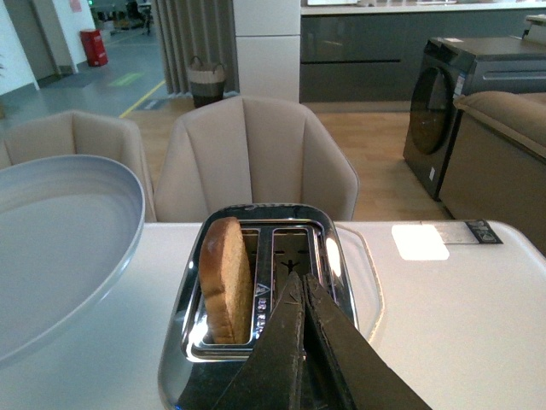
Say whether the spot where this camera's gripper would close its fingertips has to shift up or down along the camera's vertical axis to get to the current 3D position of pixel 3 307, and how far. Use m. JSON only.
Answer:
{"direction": "down", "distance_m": 0.045}

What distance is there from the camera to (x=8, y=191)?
0.307 m

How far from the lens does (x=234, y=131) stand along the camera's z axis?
0.859 metres

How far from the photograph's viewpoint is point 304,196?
0.908m

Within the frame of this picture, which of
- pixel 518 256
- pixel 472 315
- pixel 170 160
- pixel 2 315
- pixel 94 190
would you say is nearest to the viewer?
pixel 2 315

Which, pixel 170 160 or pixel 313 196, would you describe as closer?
pixel 170 160

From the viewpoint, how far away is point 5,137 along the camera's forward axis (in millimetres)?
813

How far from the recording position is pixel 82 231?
0.934 feet

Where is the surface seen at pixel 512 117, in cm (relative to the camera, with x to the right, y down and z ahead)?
(96.1, -36.8, 135.2)

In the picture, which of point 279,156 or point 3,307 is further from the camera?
point 279,156

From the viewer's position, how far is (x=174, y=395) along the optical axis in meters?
0.224

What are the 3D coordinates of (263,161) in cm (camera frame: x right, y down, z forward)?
(-2.6, -12.3, 88.7)

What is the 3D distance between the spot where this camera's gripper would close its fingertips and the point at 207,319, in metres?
0.194

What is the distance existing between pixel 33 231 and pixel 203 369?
0.617ft

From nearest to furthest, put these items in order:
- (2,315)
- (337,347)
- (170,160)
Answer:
(337,347)
(2,315)
(170,160)

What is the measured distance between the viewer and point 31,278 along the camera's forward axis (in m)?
0.251

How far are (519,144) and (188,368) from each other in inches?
61.84

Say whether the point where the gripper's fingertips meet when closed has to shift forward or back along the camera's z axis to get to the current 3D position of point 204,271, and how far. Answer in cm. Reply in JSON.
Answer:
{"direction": "forward", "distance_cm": 16.4}

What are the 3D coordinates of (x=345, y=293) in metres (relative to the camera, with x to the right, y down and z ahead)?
(0.063, 0.074, 0.296)

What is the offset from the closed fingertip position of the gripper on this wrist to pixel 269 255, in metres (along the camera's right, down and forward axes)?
(-0.012, 0.023, 0.234)

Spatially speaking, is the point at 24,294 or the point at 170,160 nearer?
the point at 24,294

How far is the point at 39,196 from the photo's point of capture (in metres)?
0.313

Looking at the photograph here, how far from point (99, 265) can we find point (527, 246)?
2.341 ft

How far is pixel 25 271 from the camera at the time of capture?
257 mm

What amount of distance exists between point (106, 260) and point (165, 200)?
1.726 feet

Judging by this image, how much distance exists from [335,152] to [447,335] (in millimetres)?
505
